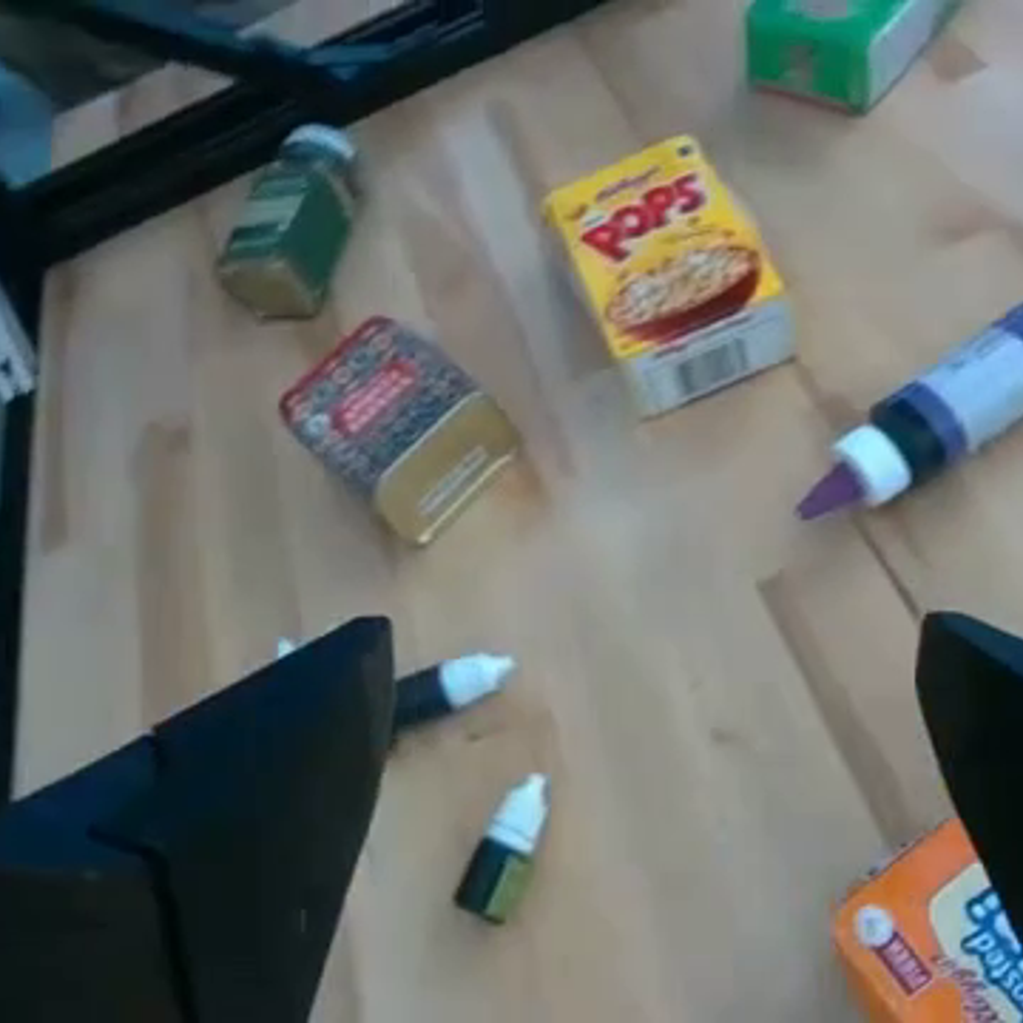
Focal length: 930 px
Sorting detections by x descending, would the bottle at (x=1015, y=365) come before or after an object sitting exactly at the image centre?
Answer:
Before
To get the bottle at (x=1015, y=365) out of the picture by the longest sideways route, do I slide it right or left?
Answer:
Left
